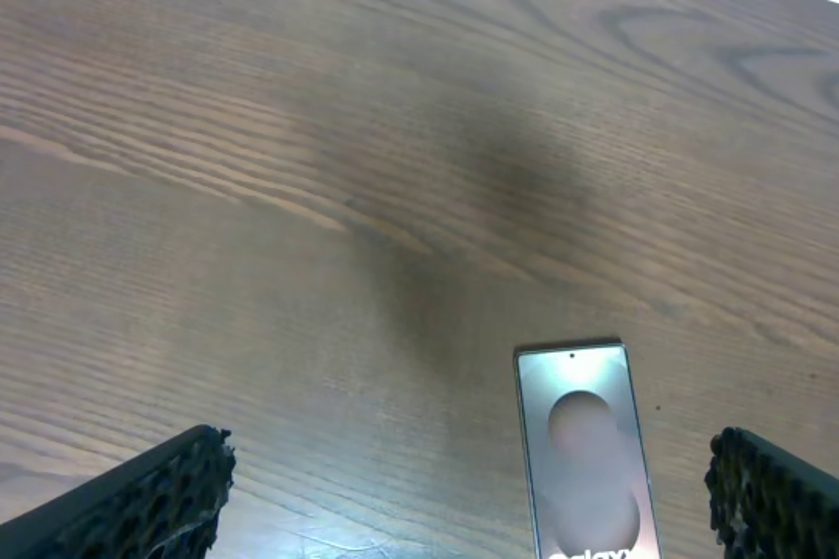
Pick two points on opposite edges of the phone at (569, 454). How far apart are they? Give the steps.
Physical size ≈ 7.7 cm
Edge pixels: (525, 460), (642, 446)
Size in the image = √((642 − 525)² + (460 − 446)²) = 118 px
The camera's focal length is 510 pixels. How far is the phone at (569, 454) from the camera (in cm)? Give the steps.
Depth = focal length × physical size ÷ size in the image = 510 × 7.7 ÷ 118 = 33.3 cm
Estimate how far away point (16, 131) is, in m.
0.348
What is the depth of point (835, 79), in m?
0.450
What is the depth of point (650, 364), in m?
0.352
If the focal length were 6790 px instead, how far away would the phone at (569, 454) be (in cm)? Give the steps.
Depth = focal length × physical size ÷ size in the image = 6790 × 7.7 ÷ 118 = 443.1 cm
